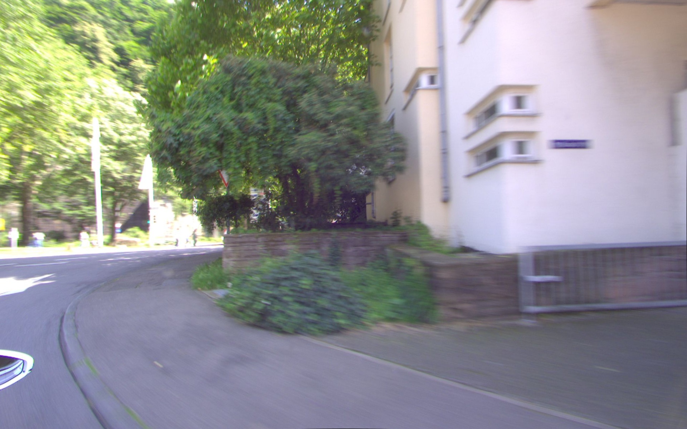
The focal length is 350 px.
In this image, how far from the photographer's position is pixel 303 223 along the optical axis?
31.0ft

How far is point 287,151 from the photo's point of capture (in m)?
8.20

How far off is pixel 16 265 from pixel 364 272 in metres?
13.0

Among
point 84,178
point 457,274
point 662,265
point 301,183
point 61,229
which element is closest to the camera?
point 457,274

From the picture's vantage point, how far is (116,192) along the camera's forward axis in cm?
4439

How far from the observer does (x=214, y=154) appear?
7.81 m

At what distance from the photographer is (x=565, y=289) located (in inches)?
187

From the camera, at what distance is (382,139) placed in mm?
7426

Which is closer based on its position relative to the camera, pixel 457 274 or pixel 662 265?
pixel 457 274

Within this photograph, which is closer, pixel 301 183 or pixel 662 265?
pixel 662 265

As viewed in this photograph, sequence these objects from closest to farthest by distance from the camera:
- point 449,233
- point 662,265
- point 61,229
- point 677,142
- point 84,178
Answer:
point 662,265
point 677,142
point 449,233
point 84,178
point 61,229

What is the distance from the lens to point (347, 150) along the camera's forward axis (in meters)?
7.34

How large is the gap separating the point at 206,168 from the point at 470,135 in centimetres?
544

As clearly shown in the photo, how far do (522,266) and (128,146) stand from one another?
45.9 meters

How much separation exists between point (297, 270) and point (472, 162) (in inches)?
177

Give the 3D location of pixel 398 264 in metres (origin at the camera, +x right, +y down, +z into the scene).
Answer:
(1.04, 0.80, 6.66)

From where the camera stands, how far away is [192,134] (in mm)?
7343

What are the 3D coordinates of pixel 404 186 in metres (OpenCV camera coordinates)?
(1.70, -0.92, 9.81)

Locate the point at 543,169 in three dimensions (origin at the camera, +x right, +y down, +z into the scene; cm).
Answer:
(333, -83, 586)

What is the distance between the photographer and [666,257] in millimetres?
4946

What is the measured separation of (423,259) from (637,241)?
3783 millimetres

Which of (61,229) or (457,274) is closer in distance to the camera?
(457,274)

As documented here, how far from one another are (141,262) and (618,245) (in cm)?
1453
